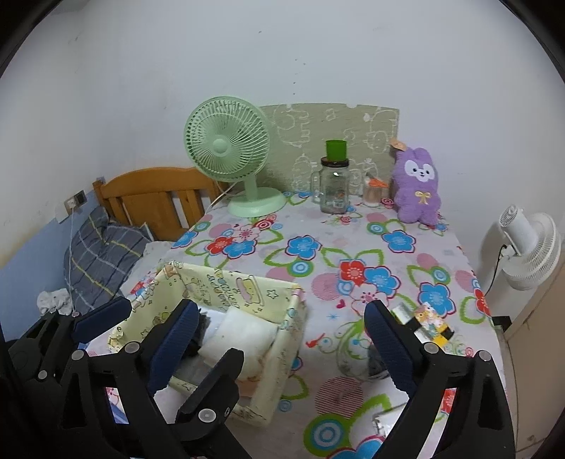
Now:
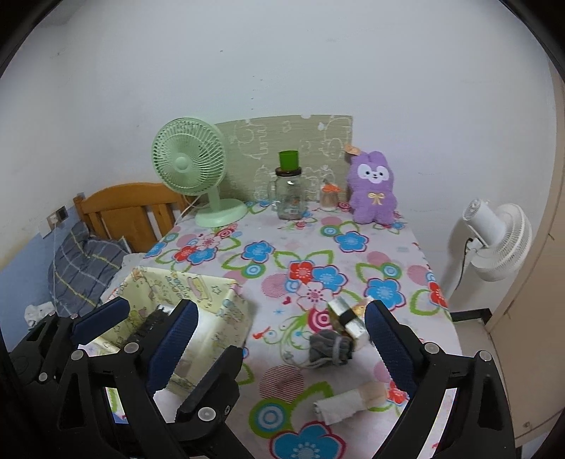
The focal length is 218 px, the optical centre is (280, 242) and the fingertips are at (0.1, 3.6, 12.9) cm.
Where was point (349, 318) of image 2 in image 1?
[415, 327]
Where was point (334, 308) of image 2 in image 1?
[399, 316]
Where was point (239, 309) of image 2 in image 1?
[300, 317]
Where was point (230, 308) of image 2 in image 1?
[294, 318]
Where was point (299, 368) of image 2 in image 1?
[359, 381]
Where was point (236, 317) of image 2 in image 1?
[297, 326]
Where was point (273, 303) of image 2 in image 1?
[325, 307]
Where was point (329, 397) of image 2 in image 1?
[388, 410]
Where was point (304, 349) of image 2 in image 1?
[362, 359]
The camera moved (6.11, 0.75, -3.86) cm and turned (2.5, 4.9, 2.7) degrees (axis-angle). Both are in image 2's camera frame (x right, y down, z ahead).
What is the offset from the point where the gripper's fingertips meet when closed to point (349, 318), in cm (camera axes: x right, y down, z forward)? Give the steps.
In image 1: (415, 327)
Lens distortion: too large to triangulate
Depth by eye ≈ 26.4 cm
Right of the camera ≈ 9.1 cm
Down from the camera ≈ 10.1 cm
Offset = (right, down, depth) − fingertips = (9.1, 10.1, 26.4) − (0.1, 3.6, 12.9) = (9.0, 6.5, 13.5) cm
Between the fingers? no
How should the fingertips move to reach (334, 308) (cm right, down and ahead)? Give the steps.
In image 1: (399, 316)
Lens distortion: too large to triangulate
Depth by eye ≈ 28.3 cm
Right of the camera ≈ 7.4 cm
Down from the camera ≈ 9.0 cm
Offset = (right, down, depth) − fingertips = (7.4, 9.0, 28.3) − (0.1, 3.6, 12.9) = (7.3, 5.4, 15.4) cm
Between the fingers? no
